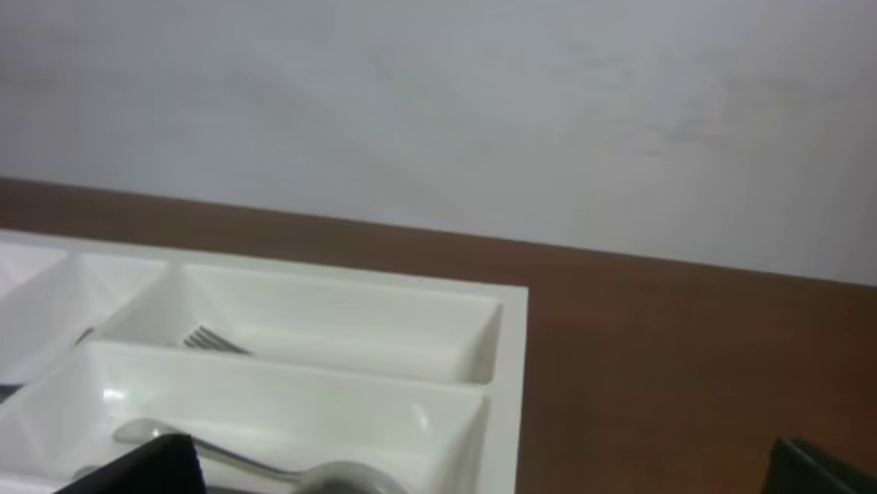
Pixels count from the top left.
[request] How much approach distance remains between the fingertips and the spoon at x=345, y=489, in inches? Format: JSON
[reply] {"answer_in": 6.2}
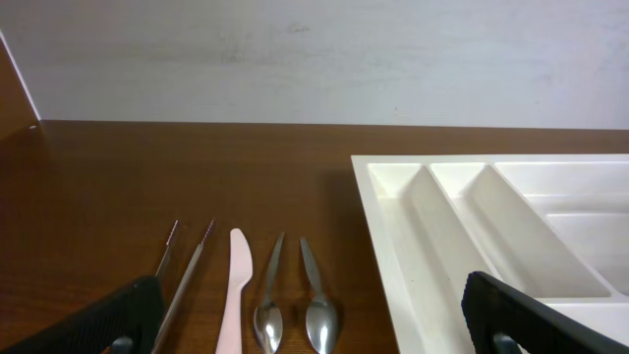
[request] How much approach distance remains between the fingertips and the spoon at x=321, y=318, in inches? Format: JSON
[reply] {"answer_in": 4.3}
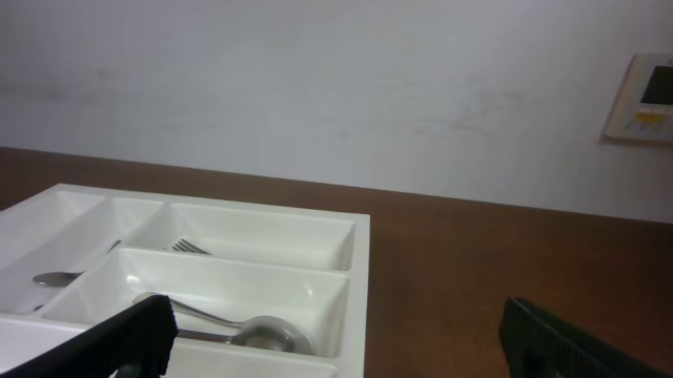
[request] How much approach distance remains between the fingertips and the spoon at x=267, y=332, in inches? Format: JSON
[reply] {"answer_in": 6.1}
